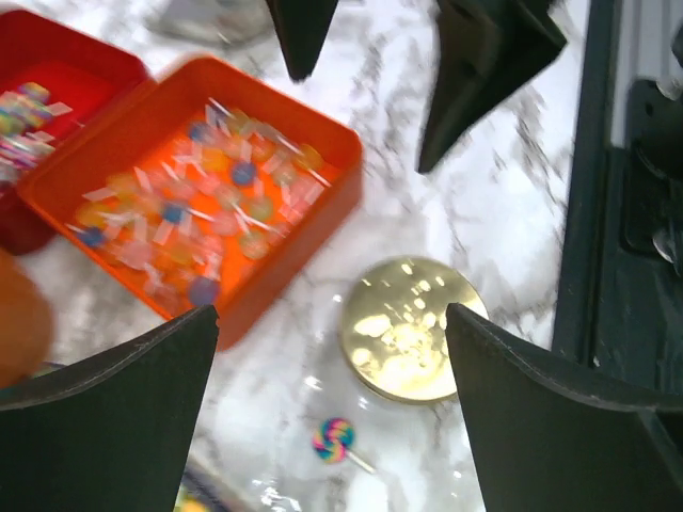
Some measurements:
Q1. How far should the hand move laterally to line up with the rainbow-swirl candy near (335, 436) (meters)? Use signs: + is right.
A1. 0.001

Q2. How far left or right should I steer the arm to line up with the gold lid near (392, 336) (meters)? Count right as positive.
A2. 0.032

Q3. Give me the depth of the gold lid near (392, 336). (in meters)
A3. 0.228

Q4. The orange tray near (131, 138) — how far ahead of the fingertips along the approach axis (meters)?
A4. 0.220

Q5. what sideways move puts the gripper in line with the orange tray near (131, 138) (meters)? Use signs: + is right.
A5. -0.171

